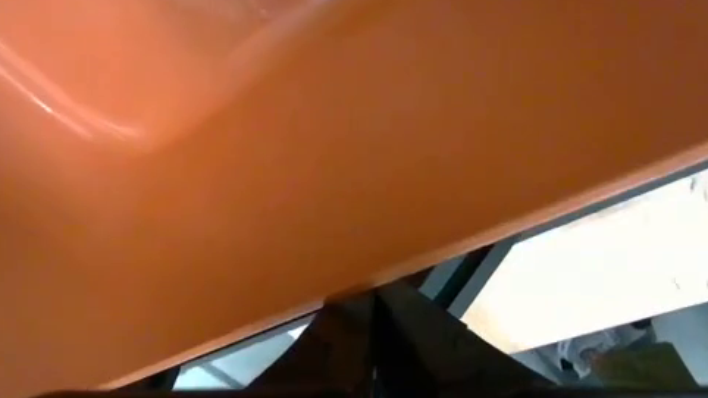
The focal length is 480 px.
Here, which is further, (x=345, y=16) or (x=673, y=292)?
(x=673, y=292)

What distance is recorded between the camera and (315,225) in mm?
122

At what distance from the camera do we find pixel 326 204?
0.407ft

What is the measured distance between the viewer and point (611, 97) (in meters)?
0.088

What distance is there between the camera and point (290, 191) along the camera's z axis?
13.8cm

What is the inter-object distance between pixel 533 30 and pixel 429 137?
0.033 m

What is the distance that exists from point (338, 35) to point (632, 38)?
8.4 cm

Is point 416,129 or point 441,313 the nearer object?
point 441,313

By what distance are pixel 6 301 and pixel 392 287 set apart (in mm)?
141

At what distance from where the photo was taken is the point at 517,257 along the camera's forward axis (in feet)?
0.842

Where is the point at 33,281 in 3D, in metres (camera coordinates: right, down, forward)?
(-0.115, 0.029, 0.163)

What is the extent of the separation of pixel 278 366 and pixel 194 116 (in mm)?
136

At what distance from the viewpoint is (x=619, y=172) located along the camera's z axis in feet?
0.255

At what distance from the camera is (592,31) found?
0.099 metres

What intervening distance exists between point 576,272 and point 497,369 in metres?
0.222

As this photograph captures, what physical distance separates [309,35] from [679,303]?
0.830ft

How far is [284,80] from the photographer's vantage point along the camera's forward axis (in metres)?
0.158

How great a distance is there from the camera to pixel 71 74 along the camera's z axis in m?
0.174

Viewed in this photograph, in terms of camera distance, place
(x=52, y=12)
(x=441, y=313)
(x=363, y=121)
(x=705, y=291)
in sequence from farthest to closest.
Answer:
(x=705, y=291)
(x=52, y=12)
(x=363, y=121)
(x=441, y=313)

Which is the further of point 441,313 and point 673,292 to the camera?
point 673,292

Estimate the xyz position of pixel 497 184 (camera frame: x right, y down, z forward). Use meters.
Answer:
(0.027, -0.003, 0.093)

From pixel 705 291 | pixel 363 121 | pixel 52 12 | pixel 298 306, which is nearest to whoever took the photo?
pixel 298 306

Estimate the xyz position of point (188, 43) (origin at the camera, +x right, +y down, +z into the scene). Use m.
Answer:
(-0.058, -0.055, 0.166)
